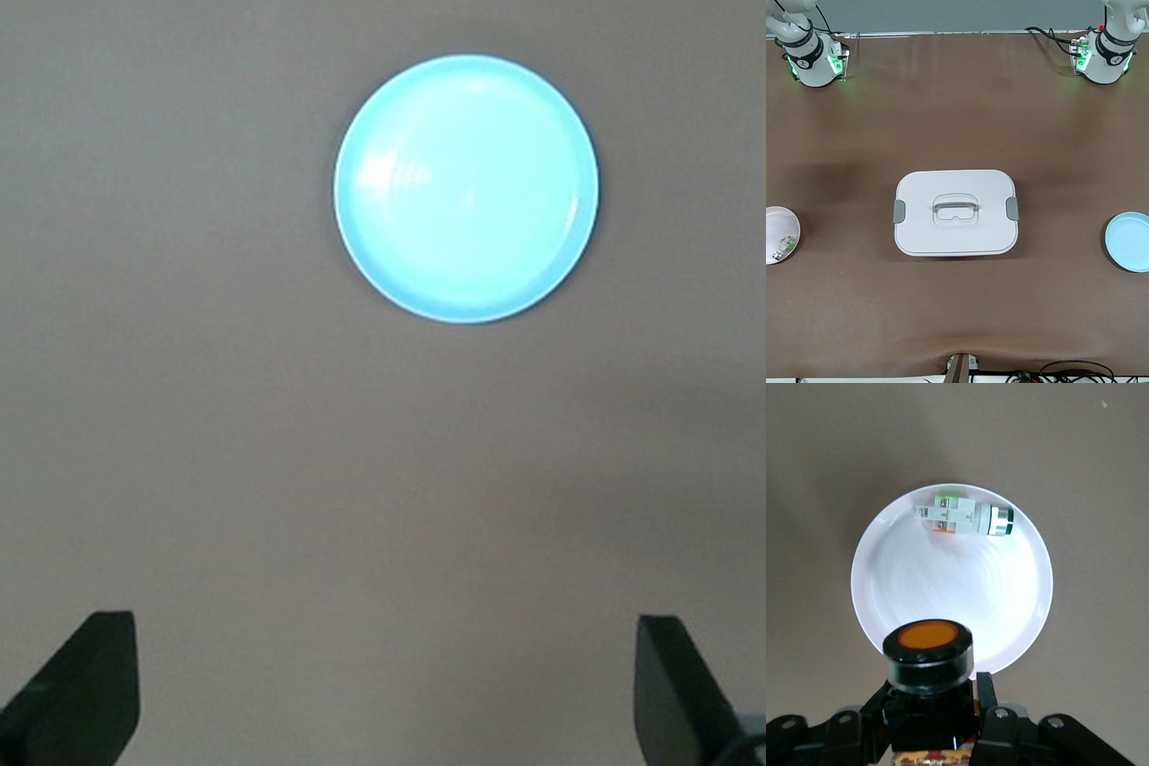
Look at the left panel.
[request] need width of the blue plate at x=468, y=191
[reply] 0.186 metres
